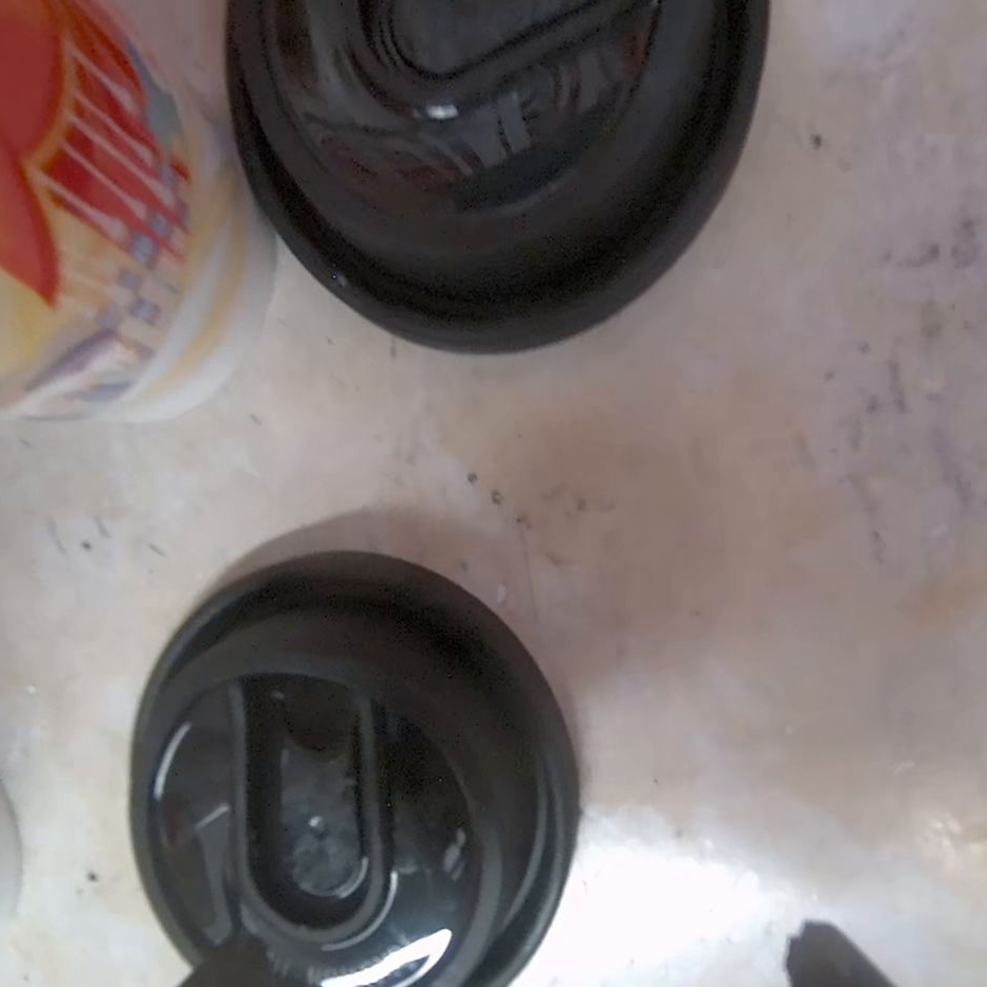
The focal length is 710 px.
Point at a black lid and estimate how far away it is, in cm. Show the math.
Position in the image: (355, 772)
Opposite edges: (134, 789), (574, 801)
Size in pixels = sqrt((574 - 134)**2 + (801 - 789)**2) = 440 px
True size ~ 8.0 cm
Distance from the camera = focal length * true size / size in pixels = 710 * 8.0 / 440 = 12.9 cm
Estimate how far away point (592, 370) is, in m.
0.126
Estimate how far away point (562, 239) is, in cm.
11.2
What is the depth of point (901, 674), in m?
0.123
